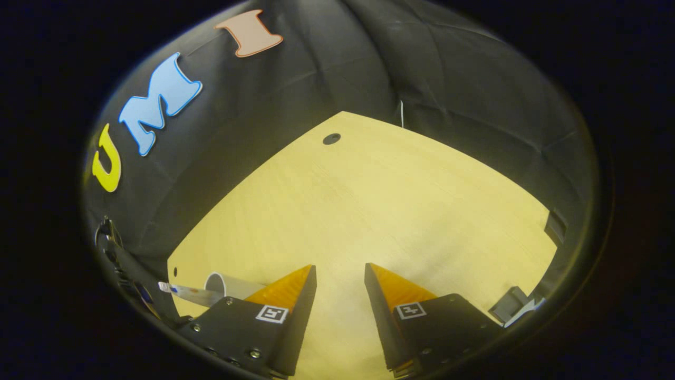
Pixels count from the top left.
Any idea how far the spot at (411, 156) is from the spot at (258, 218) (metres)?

0.374 m

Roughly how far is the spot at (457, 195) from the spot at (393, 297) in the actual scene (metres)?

0.238 m

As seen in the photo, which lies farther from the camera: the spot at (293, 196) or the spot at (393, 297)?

The spot at (293, 196)

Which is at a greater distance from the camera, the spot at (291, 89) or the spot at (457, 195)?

The spot at (291, 89)

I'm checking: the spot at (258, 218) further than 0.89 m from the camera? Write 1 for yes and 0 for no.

0

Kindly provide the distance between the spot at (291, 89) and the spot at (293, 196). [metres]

0.394 m

